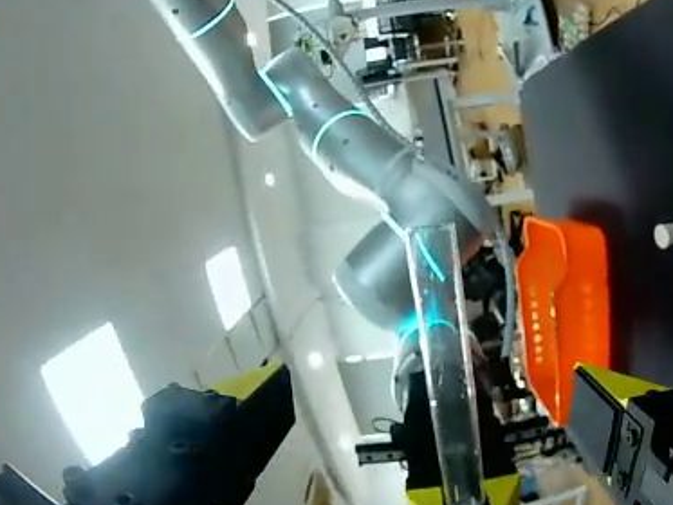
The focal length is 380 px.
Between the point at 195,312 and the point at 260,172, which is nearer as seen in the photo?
the point at 195,312

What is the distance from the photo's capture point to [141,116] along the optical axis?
7.622ft

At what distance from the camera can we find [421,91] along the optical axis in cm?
464.5

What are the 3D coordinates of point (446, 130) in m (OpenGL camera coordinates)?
(0.491, 0.561, -1.643)

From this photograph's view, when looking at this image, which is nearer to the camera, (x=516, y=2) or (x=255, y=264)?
(x=516, y=2)

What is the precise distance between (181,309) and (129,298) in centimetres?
55.2

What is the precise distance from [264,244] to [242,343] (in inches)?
46.02

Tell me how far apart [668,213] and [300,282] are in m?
4.90

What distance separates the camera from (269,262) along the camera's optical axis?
13.681 ft

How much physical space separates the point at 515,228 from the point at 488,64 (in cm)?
155.6

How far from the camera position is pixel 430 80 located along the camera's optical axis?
4599 mm

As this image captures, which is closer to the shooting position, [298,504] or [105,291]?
[105,291]

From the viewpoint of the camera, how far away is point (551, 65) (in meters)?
0.44

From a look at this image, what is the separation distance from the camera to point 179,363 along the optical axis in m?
2.38

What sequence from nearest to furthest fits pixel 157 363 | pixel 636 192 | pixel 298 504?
pixel 636 192
pixel 157 363
pixel 298 504

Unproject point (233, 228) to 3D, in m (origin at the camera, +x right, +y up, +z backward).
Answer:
(-1.011, 0.222, -3.652)

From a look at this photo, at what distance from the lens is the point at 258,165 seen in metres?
4.28

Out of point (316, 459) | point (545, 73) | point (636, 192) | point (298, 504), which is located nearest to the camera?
point (636, 192)

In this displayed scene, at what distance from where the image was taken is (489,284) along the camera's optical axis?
2282 millimetres

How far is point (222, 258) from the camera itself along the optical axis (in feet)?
10.83

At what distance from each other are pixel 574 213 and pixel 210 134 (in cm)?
344.4

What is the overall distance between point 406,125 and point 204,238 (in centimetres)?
326.4

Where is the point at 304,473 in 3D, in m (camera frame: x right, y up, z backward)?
(-0.483, -2.402, -3.720)
